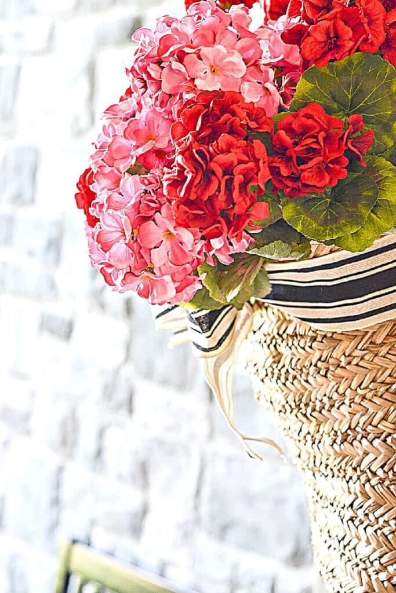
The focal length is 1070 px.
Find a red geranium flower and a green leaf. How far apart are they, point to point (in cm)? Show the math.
Red geranium flower: at (219, 165), depth ≈ 82.4 cm
Green leaf: at (333, 208), depth ≈ 87.0 cm
Offset across the image ≈ 9.8 cm
Depth offset = 87.0 - 82.4 = 4.6 cm
Straight-line distance = √(offset across the image² + depth offset²) = √(9.8² + 4.6²) = 10.8 cm
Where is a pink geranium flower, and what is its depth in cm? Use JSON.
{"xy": [149, 138], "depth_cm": 87.3}
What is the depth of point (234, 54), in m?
0.86
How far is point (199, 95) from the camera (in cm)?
84.6
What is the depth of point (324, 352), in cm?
102.3
